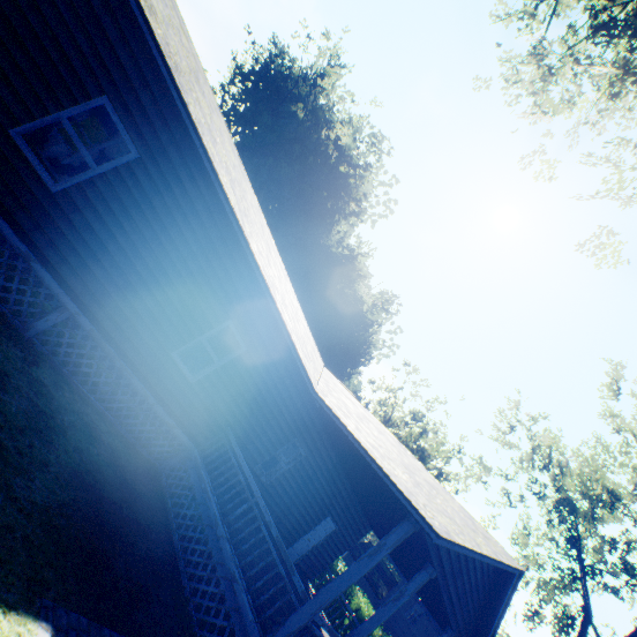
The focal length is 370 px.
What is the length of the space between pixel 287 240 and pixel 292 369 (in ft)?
126

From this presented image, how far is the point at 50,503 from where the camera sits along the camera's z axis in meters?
5.11

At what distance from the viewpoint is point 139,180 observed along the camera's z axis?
22.4ft

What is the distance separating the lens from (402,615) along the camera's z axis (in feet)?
111

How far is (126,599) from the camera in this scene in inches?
218

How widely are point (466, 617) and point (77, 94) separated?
16360 mm

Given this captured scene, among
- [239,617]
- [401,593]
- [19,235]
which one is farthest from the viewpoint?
[401,593]

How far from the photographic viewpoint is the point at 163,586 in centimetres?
676

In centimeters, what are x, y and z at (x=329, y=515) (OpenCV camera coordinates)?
(41, 769, 1475)

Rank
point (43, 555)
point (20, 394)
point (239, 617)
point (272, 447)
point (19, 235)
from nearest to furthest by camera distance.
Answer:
point (43, 555), point (20, 394), point (19, 235), point (239, 617), point (272, 447)

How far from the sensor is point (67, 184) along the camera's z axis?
20.7 feet

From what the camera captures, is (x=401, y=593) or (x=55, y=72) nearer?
(x=55, y=72)

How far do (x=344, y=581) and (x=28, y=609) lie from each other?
15.7ft

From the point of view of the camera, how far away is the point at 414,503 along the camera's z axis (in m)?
6.89

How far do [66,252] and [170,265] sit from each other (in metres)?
1.84

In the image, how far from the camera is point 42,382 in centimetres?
670

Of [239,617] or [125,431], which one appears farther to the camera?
[125,431]

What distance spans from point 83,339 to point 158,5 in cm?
649

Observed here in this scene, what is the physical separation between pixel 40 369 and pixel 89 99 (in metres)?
4.92

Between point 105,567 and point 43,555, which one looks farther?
point 105,567

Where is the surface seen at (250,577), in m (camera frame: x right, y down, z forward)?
(-1.52, 5.77, 8.41)

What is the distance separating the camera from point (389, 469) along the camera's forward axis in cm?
793

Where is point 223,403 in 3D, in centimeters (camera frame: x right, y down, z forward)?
(-257, 226, 995)
